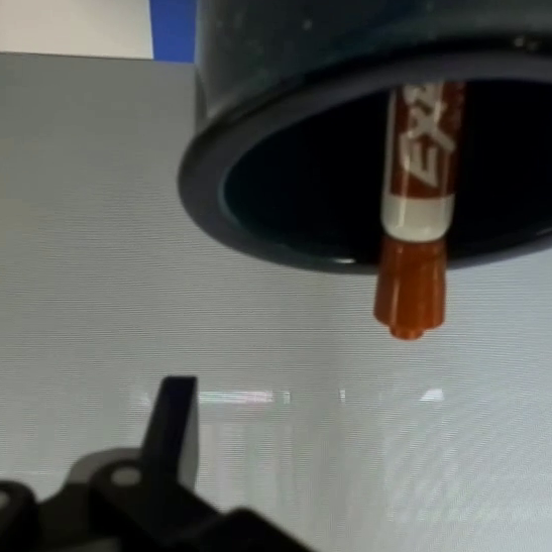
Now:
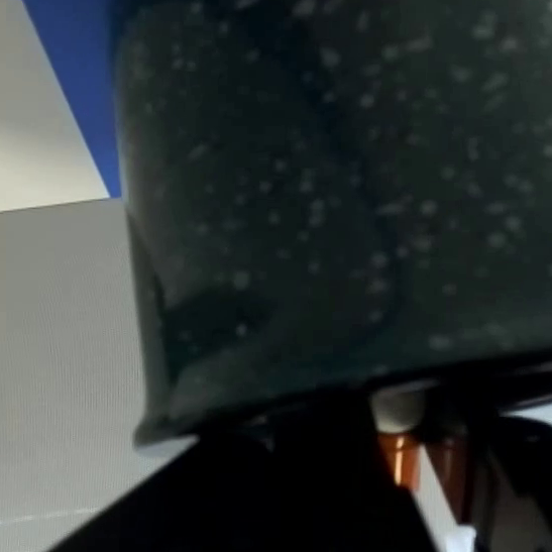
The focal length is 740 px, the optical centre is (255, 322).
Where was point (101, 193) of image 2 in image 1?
[149, 54]
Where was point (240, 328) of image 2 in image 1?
[306, 23]
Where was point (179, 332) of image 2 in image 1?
[246, 42]
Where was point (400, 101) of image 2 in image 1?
out of view
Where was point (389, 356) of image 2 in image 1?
[438, 36]
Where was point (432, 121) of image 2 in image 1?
out of view
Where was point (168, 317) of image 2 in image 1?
[239, 38]
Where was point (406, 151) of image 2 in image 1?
out of view
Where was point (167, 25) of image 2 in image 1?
out of view
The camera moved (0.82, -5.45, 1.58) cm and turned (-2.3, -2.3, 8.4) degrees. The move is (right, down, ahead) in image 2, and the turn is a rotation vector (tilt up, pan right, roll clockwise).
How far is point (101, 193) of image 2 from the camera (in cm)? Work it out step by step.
Match in image 1: (149, 54)
Lens distortion: small
With the camera's turn undone = (149, 54) rotated by (2.3, 2.3, -8.4) degrees = (137, 38)
Parallax in y = 38 − 193 = -155 px
Pixels from centre = 38 − 322 = -284 px
Depth = (focal length × move down − pixels from centre × move ahead) / parallax = (740 × (-5.45) − (-284) × 1.58) / (-155) = (-4033 − (-448.72)) / (-155) = -3584.28 / (-155) = 23.1 cm
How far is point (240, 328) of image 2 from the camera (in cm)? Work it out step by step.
Match in image 1: (306, 23)
Lens distortion: small
With the camera's turn undone = (306, 23) rotated by (2.3, 2.3, -8.4) degrees = (290, -19)
Parallax in y = -19 − 328 = -347 px
Pixels from centre = -19 − 322 = -341 px
Depth = (focal length × move down − pixels from centre × move ahead) / parallax = (740 × (-5.45) − (-341) × 1.58) / (-347) = (-4033 − (-538.78)) / (-347) = -3494.22 / (-347) = 10.1 cm
